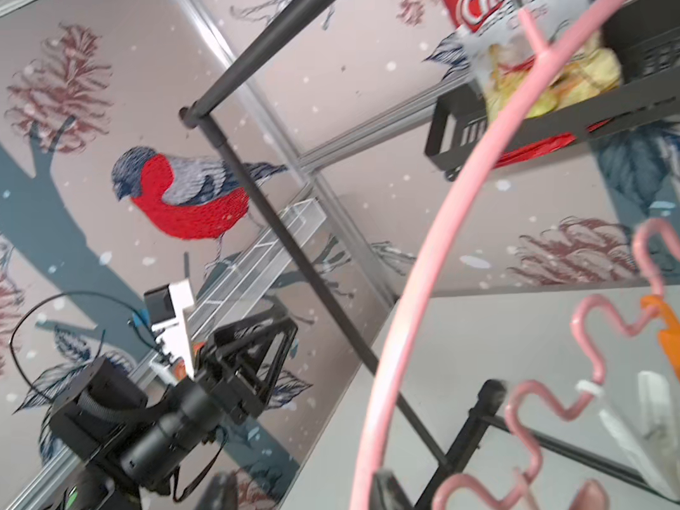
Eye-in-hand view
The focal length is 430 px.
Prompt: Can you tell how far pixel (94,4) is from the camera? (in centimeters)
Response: I'd estimate 76 cm.

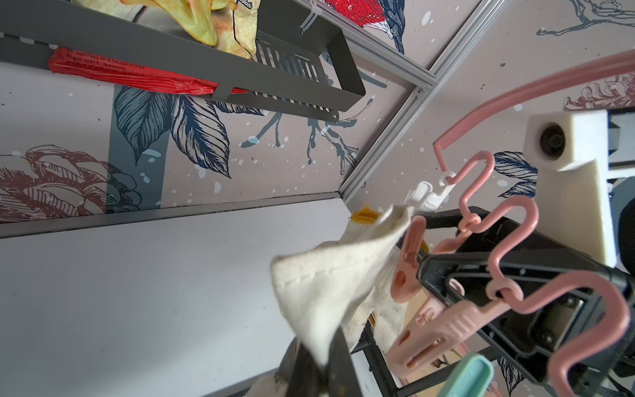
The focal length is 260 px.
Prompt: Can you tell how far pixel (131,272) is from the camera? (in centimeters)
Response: I'd estimate 42 cm.

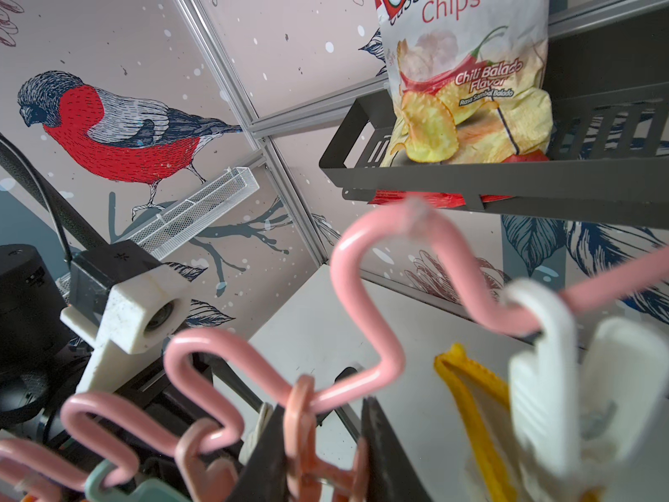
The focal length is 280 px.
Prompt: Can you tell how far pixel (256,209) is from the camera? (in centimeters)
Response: I'd estimate 79 cm.

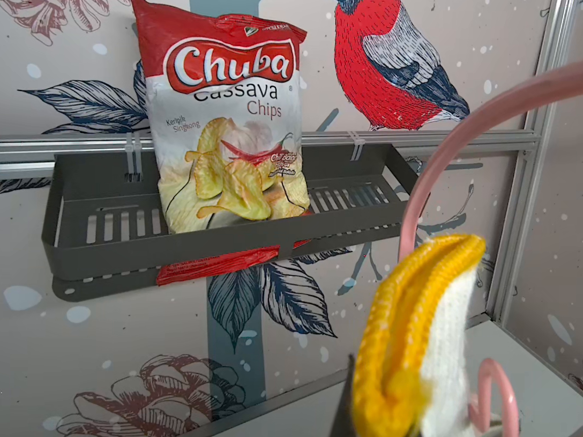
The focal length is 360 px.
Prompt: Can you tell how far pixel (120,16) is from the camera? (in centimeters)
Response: I'd estimate 43 cm.

